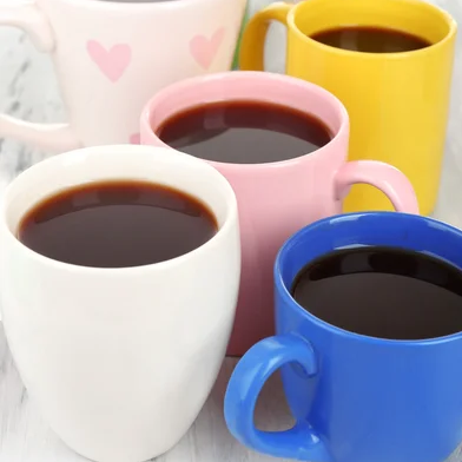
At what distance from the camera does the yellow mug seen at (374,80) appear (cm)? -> 72.7 centimetres
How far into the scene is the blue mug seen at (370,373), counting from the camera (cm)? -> 59.3 centimetres
